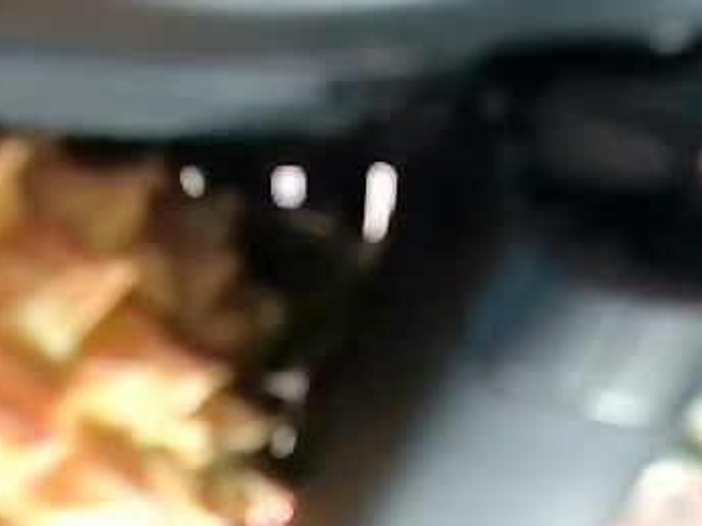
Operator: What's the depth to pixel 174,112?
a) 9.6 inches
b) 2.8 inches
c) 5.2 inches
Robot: b
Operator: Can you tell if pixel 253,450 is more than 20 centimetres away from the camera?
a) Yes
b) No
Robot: b
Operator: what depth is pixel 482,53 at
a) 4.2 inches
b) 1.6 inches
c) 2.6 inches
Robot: c
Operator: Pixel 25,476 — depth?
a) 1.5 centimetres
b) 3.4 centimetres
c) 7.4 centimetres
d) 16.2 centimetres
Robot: c
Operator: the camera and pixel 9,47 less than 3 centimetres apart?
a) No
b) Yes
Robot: a
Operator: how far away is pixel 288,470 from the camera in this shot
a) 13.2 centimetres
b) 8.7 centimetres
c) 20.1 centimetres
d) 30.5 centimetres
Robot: b
